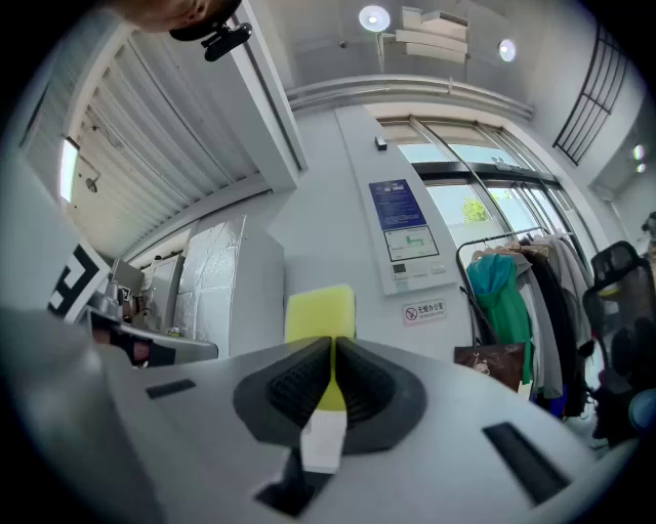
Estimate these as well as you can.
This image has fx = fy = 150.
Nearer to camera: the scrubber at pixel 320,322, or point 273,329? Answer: scrubber at pixel 320,322
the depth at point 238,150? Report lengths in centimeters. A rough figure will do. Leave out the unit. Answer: 115
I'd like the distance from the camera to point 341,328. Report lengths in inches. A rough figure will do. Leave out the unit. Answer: 5
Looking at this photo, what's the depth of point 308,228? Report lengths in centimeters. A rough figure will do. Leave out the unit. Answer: 111
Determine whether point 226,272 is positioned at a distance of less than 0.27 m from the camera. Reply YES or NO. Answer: NO
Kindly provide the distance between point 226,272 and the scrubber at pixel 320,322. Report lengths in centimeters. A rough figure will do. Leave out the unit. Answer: 58
